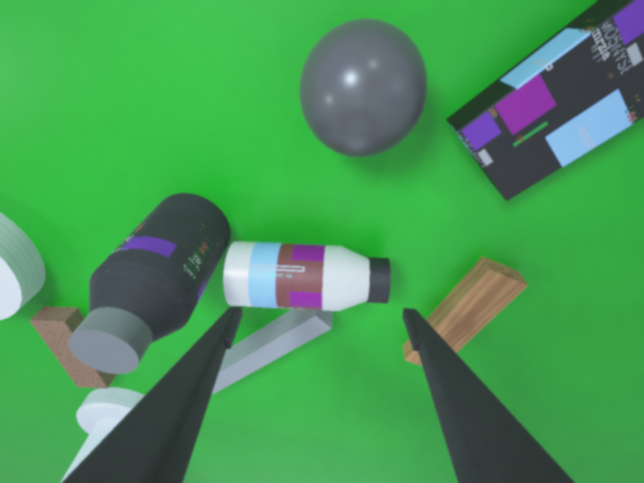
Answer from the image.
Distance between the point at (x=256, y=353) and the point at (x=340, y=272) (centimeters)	11.7
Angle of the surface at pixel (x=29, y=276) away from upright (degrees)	0
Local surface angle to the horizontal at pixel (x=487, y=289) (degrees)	0
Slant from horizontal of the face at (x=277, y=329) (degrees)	90
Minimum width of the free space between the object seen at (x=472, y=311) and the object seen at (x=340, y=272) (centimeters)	5.3
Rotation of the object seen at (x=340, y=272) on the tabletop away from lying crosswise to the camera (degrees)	1
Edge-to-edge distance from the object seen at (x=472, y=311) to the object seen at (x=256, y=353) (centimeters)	7.3
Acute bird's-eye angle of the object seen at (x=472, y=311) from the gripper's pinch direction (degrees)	67
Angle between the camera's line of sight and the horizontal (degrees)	55
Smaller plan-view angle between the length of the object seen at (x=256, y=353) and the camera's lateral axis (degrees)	42
